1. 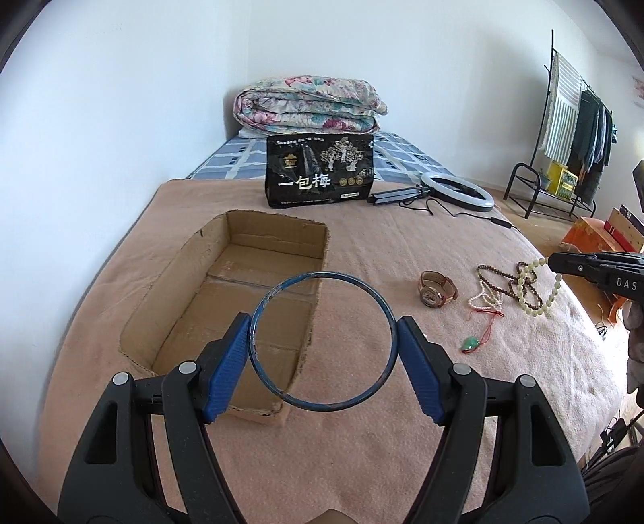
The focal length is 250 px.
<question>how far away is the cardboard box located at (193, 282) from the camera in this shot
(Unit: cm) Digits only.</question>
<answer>29</answer>
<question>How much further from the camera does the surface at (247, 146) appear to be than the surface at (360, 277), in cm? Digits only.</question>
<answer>61</answer>
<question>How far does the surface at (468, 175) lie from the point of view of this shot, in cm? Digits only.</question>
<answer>180</answer>
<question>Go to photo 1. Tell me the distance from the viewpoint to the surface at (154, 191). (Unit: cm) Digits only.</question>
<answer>50</answer>
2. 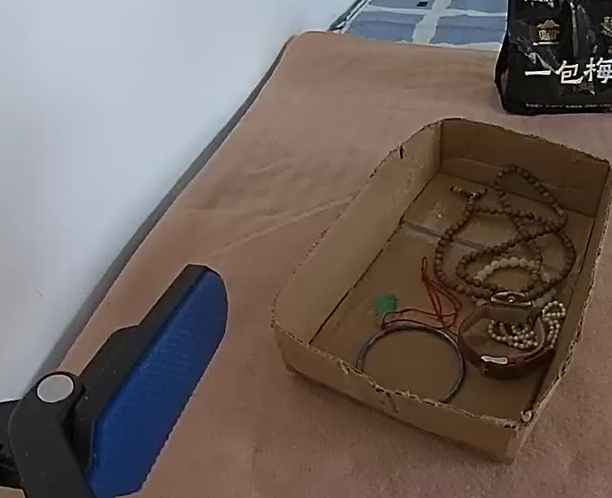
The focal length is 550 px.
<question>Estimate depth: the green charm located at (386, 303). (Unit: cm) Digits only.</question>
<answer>39</answer>
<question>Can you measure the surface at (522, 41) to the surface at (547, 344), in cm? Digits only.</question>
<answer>34</answer>
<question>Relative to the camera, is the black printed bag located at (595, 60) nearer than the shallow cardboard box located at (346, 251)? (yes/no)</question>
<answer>no</answer>
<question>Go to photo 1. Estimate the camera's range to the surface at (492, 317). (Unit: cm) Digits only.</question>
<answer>30</answer>
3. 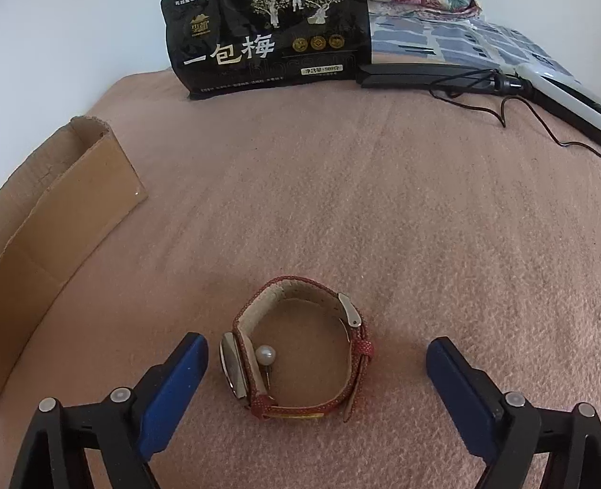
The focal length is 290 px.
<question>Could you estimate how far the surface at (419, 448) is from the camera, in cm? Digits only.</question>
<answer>8</answer>
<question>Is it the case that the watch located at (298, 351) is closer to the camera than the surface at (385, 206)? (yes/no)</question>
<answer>yes</answer>
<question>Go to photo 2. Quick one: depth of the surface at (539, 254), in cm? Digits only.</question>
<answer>39</answer>
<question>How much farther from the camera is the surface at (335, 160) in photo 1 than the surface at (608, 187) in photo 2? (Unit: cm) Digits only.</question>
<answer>11</answer>
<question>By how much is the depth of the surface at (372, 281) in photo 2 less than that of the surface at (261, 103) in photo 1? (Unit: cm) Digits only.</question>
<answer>55</answer>
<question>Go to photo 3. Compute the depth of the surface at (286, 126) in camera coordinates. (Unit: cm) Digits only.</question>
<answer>24</answer>
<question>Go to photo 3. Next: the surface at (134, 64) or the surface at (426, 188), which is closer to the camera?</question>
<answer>surface at (426, 188)</answer>
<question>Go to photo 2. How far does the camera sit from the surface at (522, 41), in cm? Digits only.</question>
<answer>51</answer>
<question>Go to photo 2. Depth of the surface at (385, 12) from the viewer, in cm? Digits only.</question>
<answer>86</answer>
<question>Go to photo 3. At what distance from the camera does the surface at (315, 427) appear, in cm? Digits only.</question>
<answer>10</answer>
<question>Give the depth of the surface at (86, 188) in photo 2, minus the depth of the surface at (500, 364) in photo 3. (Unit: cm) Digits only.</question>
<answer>34</answer>
